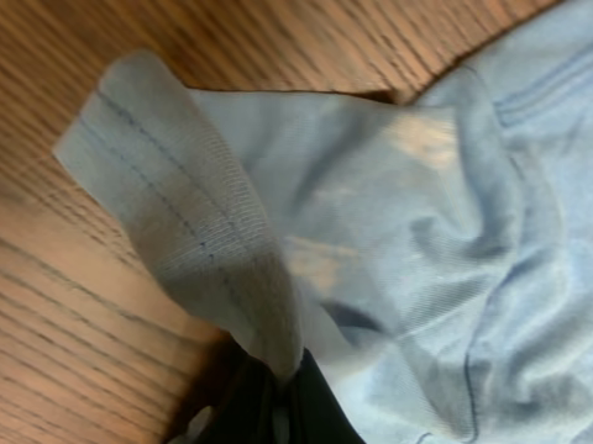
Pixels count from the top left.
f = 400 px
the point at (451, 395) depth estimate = 14.9 centimeters
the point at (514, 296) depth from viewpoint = 13.8 centimeters
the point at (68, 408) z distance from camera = 14.0 centimeters
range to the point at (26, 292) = 12.2 centimeters
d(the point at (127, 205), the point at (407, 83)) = 8.5 centimeters
